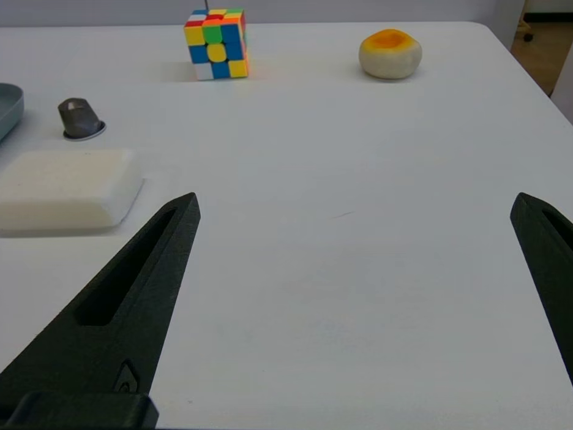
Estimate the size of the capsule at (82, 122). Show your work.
True size ≈ 4.0 cm
Opposite edges: (77, 98), (86, 138)
Apparent size = √((86 − 77)² + (138 − 98)²) = 41 px
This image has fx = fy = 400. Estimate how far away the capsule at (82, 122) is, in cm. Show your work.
Distance = focal length × true size ÷ apparent size = 400 × 4.0 ÷ 41 = 39.0 cm
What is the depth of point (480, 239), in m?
0.302
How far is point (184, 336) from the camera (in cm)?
25.8
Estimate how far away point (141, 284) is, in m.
0.090
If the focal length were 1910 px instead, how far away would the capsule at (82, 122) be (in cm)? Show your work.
Distance = focal length × true size ÷ apparent size = 1910 × 4.0 ÷ 41 = 186.3 cm
